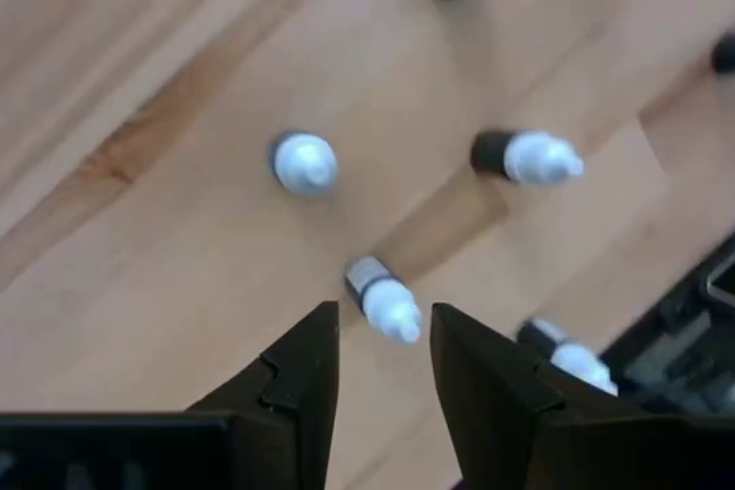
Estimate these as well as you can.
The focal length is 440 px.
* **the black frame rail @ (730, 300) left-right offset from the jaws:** 16.8 cm to the right
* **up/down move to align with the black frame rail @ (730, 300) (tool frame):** 3.8 cm down
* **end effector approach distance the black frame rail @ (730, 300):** 8.9 cm
